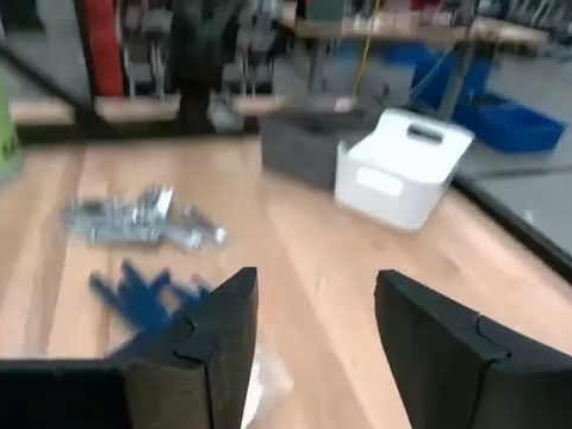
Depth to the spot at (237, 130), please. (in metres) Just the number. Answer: 0.674
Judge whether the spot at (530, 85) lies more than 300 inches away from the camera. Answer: no
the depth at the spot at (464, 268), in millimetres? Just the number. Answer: 451
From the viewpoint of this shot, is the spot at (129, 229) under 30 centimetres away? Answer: no
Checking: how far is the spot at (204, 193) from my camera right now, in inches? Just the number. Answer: 20.6
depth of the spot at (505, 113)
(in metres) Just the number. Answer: 2.879
